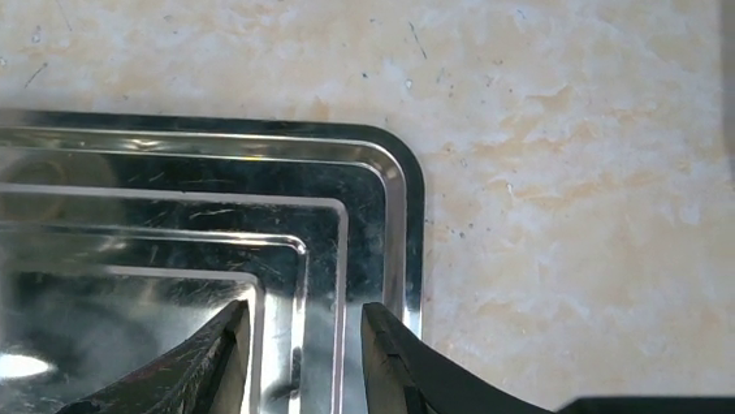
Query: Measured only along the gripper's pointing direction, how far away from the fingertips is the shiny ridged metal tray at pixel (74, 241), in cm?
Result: 10.4 centimetres
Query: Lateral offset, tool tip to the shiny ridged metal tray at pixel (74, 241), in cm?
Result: 13.1 centimetres left
